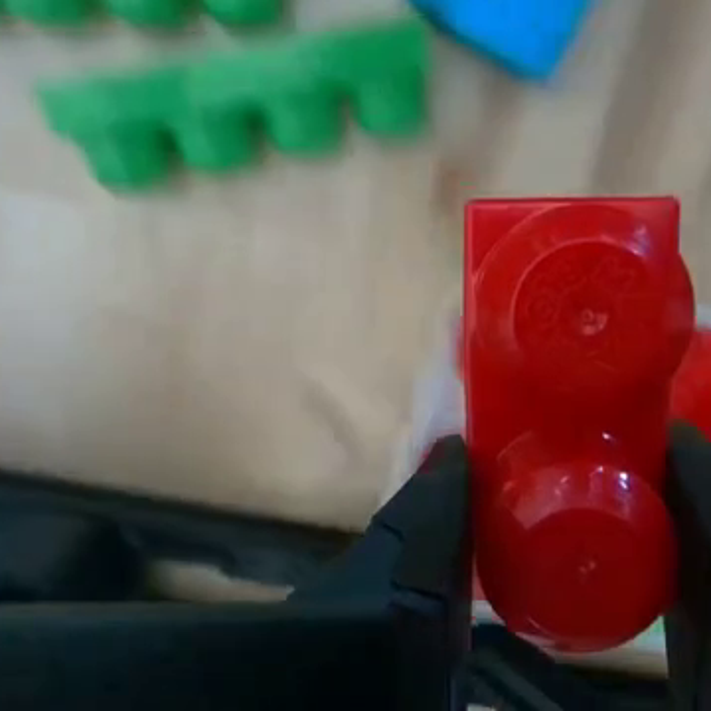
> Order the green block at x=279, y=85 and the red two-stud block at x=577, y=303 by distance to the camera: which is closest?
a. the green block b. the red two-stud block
b
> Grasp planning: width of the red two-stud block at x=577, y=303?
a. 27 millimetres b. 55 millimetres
a
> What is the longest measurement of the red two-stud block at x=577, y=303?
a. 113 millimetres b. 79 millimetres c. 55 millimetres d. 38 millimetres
c
